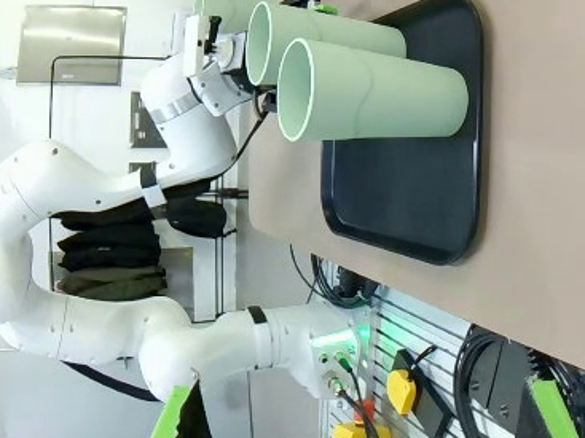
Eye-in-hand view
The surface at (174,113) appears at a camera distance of 0.752 m.
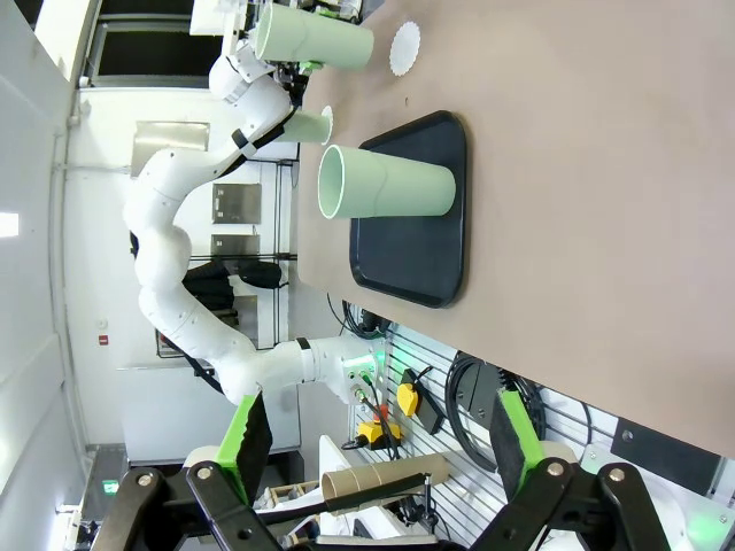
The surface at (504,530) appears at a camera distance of 0.076 m.
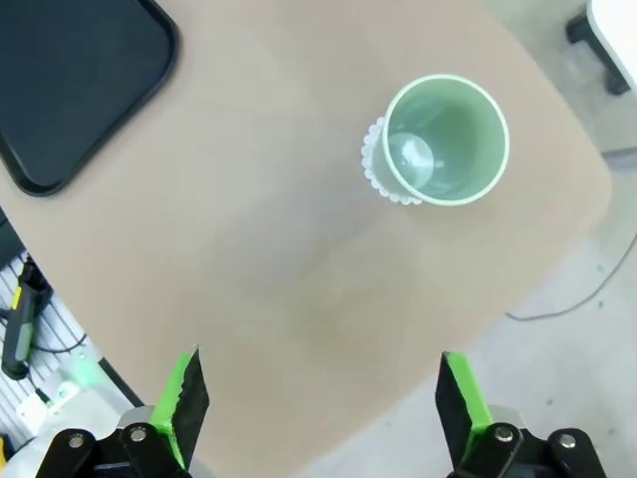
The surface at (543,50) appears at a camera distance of 1.259 m.
